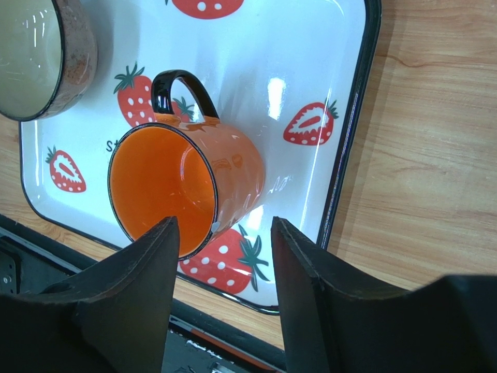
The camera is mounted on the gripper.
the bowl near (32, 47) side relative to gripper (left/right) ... left
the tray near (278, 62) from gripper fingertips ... 15 centimeters
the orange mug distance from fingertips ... 15 centimeters
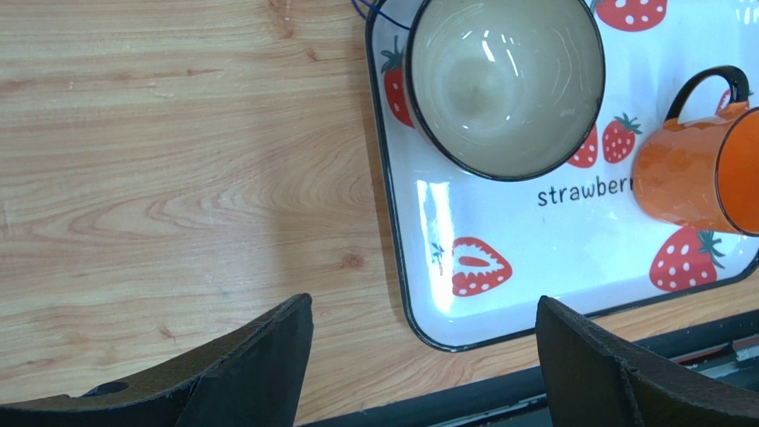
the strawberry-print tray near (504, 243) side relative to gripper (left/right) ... right
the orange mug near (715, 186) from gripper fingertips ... 26 centimeters
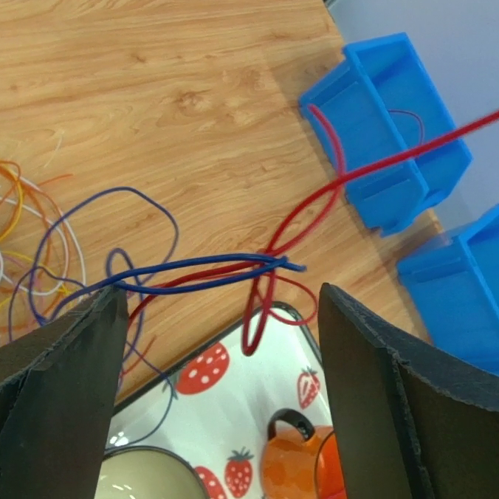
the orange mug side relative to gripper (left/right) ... right
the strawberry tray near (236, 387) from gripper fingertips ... 36 centimeters
